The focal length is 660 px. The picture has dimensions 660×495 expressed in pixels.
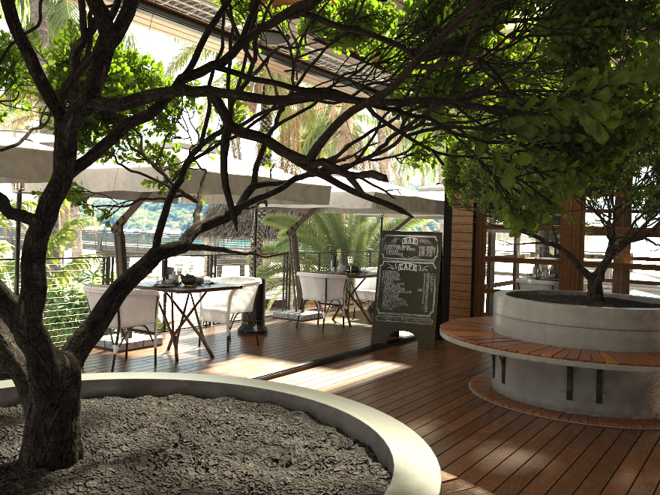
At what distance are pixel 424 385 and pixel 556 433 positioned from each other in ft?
5.02

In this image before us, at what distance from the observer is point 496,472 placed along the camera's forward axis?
12.9 feet

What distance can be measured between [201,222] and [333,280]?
7145mm

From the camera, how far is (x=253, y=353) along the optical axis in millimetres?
7290

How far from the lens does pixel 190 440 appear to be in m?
1.65

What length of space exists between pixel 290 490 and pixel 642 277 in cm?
792

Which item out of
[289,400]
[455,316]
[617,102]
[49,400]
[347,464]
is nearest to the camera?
[617,102]

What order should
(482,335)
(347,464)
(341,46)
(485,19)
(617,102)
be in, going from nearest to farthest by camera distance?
(617,102)
(347,464)
(485,19)
(341,46)
(482,335)

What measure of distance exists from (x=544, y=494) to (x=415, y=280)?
4.62 meters

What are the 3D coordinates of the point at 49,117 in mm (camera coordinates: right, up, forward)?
(-972, 450, 2261)

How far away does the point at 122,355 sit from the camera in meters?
6.91

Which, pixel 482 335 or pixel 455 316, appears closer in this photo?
pixel 482 335

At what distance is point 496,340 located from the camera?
548 centimetres

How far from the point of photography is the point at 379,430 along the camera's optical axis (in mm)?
1818

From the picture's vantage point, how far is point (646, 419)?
5.14 meters

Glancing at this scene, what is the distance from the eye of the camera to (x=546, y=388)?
5.36 metres

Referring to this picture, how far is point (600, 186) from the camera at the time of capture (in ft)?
15.1

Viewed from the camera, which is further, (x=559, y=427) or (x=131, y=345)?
(x=131, y=345)

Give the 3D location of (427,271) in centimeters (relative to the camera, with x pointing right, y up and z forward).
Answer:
(119, -29, 815)

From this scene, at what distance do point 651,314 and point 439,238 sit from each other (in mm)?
3301

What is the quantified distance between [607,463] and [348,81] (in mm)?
4447

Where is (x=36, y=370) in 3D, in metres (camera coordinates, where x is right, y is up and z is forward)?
(-0.64, -0.27, 1.43)

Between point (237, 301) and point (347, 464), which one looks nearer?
point (347, 464)
